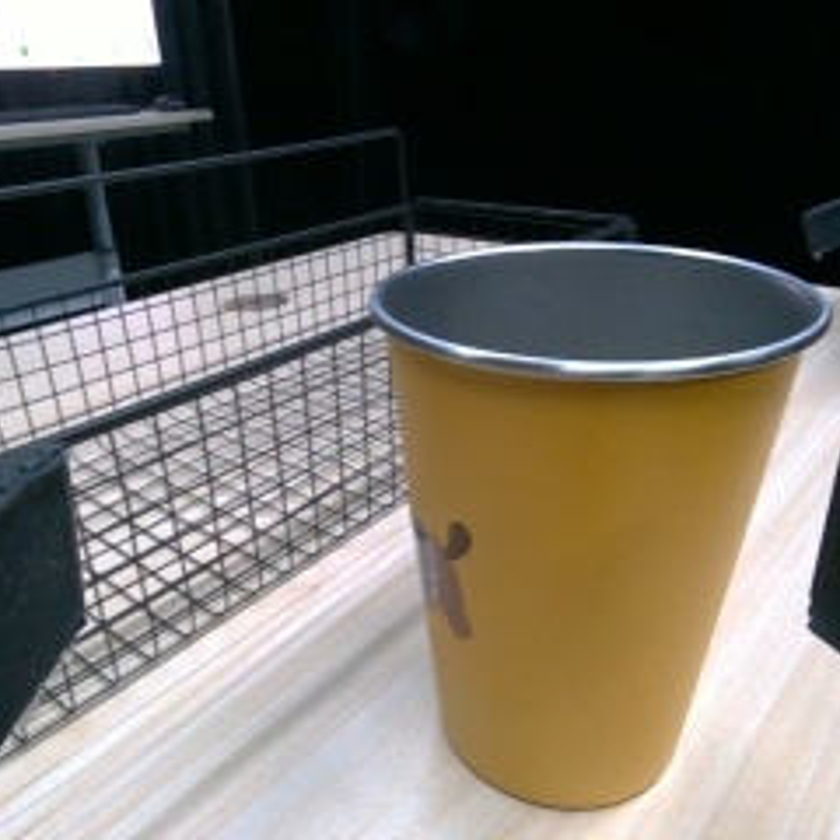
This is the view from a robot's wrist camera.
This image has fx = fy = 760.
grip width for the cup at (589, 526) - 6.6 centimetres.
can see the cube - False.
